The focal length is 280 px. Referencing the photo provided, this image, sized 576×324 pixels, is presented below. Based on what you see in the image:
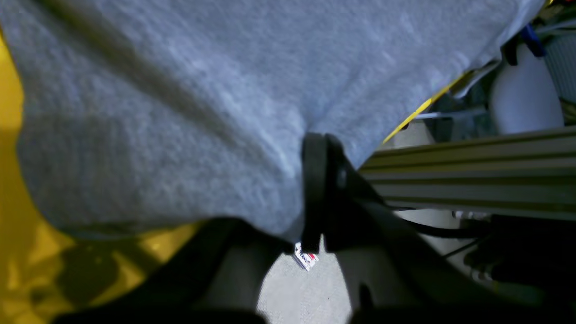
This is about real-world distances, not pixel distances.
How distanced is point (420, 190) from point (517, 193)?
10.2 cm

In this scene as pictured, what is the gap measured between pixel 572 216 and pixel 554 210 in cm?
1.3

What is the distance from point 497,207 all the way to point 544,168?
58 millimetres

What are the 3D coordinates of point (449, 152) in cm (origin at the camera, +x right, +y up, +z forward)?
(19.1, 1.2, 32.0)

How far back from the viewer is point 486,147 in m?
0.284

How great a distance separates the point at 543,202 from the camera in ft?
0.760

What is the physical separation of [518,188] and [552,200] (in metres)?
0.026

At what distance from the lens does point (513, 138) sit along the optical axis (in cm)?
26.8

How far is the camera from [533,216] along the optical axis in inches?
9.52

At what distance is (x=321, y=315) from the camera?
3.928ft

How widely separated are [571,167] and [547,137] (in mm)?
42

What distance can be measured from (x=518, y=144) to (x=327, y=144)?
0.265 meters

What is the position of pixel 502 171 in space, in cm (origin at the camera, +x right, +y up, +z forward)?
(20.4, -0.9, 25.2)

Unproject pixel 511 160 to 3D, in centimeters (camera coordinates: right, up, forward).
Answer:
(21.2, 0.1, 25.1)

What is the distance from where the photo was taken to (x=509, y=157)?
0.256m

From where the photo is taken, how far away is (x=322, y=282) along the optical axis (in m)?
1.207

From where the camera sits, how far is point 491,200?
268 mm

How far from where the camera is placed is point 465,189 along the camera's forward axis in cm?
28.8
